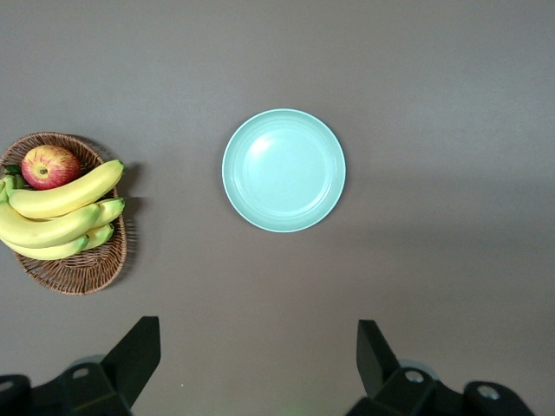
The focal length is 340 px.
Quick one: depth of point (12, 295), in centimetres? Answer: 63.0
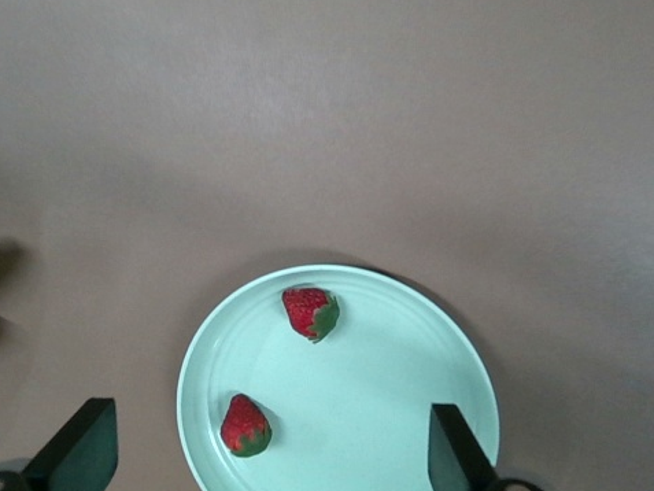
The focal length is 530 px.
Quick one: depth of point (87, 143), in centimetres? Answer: 35.3
